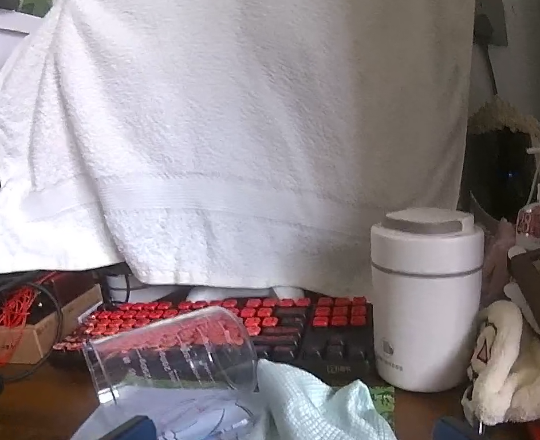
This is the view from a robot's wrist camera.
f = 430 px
depth at the surface at (515,401): 239 mm.
the surface at (64,16) distance to camera: 471 mm.
distance between the surface at (490,173) and the surface at (64,16): 601 mm.
lens-to-surface at (55,47) distance: 468 mm.
nearest to cam (the surface at (490,173)|the surface at (464,374)): The surface at (464,374).
the surface at (464,374) distance from the surface at (55,47): 580 mm.
